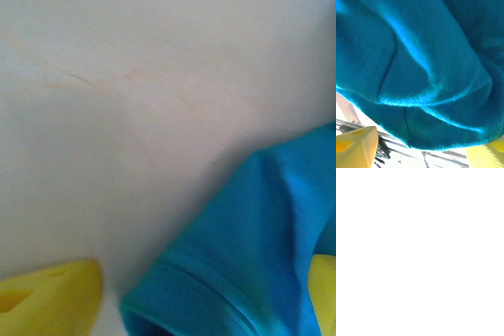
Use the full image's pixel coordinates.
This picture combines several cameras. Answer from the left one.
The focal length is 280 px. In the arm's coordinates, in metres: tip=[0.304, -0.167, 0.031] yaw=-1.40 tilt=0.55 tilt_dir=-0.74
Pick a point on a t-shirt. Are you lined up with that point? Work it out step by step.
T-shirt: at (267, 231)
Where the gripper would land: (202, 270)
Error right in the picture ≈ 0.020 m
Error up in the picture ≈ 0.013 m
Picture right, in the arm's axes = (cos(yaw), sin(yaw)) = (cos(-1.40), sin(-1.40)) = (0.170, -0.985)
Picture up, in the arm's axes = (-sin(yaw), cos(yaw)) = (0.985, 0.170)
Move = error right · picture right + error up · picture up = 0.020 · (0.170, -0.985) + 0.013 · (0.985, 0.170) = (0.016, -0.017) m
New position = tip + move = (0.304, -0.167) + (0.016, -0.017) = (0.320, -0.184) m
Distance to move = √(0.016² + (-0.017)²) = 0.023 m
Lined up (within 0.02 m)? 0.023 ≥ 0.02, so no
